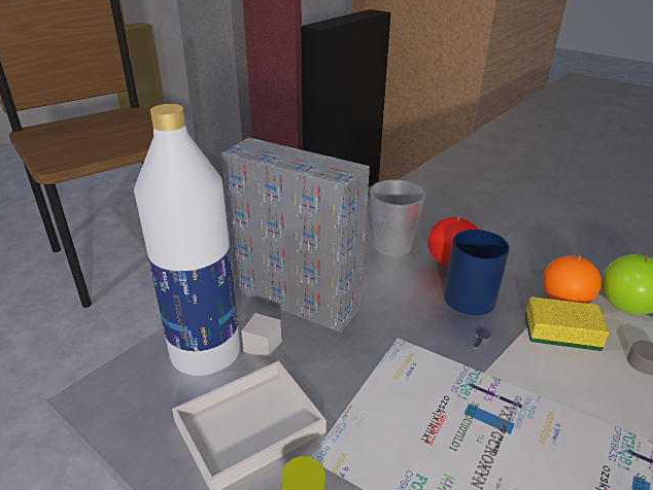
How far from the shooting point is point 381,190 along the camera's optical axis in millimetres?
852

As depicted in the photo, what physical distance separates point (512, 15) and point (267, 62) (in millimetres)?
891

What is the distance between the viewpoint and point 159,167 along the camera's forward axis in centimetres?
50.5

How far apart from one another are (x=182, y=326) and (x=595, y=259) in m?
0.641

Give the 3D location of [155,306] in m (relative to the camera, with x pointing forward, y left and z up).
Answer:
(1.680, 0.544, -0.194)

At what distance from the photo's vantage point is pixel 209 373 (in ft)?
2.086

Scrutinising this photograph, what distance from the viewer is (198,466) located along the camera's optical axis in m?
0.533

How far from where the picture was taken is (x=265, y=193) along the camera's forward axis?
64.5cm

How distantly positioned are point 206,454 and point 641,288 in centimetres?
57.0

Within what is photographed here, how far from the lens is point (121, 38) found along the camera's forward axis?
1.734 metres

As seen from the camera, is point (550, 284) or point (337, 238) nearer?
point (337, 238)

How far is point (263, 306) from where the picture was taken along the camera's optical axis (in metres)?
0.743

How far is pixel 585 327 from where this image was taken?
2.183 ft

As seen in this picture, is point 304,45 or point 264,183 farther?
point 304,45

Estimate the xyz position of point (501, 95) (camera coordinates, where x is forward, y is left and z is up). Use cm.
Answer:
(211.1, -68.3, 58.7)

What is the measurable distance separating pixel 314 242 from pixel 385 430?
22.9 centimetres

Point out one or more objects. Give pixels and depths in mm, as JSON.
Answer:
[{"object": "bottle", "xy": [187, 247], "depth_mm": 536}, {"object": "tray", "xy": [247, 424], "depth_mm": 574}, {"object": "sponge", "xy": [565, 323], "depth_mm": 671}, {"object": "cup", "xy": [396, 218], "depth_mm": 799}]
